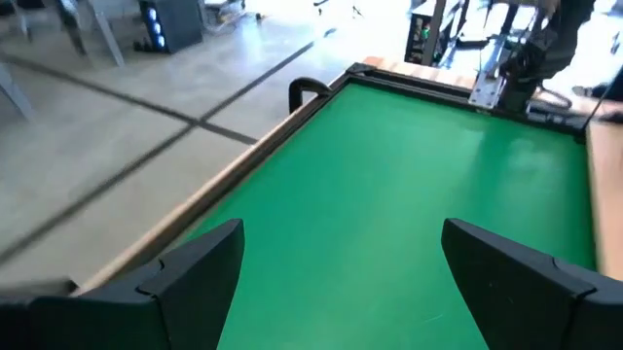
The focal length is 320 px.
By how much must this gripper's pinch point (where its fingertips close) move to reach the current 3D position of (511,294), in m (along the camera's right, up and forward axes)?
(0.037, -0.008, -0.035)

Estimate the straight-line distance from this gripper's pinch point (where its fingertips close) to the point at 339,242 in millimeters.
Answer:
339

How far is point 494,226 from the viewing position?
0.456 m

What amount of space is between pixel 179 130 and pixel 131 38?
6.838 ft

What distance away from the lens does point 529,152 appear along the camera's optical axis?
582 millimetres

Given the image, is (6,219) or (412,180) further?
(6,219)

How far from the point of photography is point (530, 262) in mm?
72

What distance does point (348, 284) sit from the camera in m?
0.393

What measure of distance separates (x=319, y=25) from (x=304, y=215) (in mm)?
3525

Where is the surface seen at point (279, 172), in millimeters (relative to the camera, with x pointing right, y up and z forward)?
(-59, 12, 547)

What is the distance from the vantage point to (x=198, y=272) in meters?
0.074

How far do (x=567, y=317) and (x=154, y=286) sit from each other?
80 mm

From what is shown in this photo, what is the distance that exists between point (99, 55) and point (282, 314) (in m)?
3.497

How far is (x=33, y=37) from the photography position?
3.310 meters

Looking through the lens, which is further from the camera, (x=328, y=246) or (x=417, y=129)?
(x=417, y=129)

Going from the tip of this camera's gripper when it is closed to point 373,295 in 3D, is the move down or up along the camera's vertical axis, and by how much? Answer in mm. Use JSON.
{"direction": "down", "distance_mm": 121}

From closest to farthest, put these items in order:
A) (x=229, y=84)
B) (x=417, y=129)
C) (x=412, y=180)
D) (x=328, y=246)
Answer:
1. (x=328, y=246)
2. (x=412, y=180)
3. (x=417, y=129)
4. (x=229, y=84)

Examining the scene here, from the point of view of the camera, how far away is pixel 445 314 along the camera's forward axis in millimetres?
362

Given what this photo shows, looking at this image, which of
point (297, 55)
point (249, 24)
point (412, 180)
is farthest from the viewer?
point (249, 24)

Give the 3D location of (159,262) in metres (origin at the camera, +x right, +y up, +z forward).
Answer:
(-0.036, -0.019, 0.073)

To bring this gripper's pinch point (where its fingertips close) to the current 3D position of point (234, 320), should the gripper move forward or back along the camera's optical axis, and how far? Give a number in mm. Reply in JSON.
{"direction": "forward", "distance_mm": 249}

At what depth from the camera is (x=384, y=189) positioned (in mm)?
515

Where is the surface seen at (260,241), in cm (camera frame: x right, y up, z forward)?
(-7.5, -8.7, 44.1)

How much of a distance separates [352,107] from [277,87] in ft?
5.924

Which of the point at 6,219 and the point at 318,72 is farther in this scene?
the point at 318,72

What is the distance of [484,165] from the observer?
55.5 cm

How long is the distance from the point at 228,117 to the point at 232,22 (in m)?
2.136
